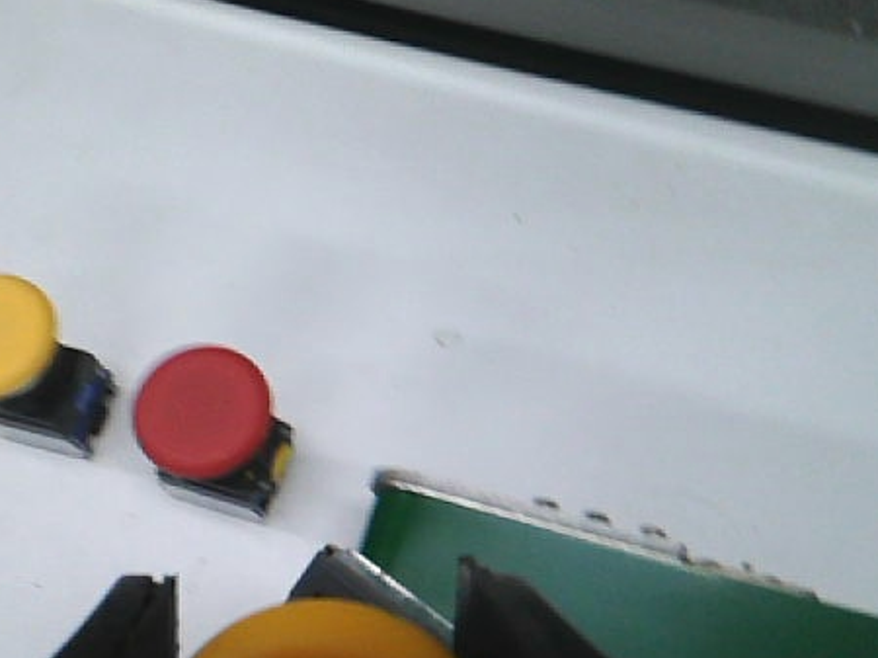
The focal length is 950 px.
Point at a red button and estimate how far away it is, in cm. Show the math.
Location: (205, 403)
Edges: (135, 412), (270, 412)
Size in pixels = 270 − 135 = 135 px
Physical size ≈ 3.6 cm
Depth = focal length × physical size ÷ size in pixels = 950 × 3.6 ÷ 135 = 25.3 cm
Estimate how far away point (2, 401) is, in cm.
29.0
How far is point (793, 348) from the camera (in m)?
0.332
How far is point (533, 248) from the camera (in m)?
0.349
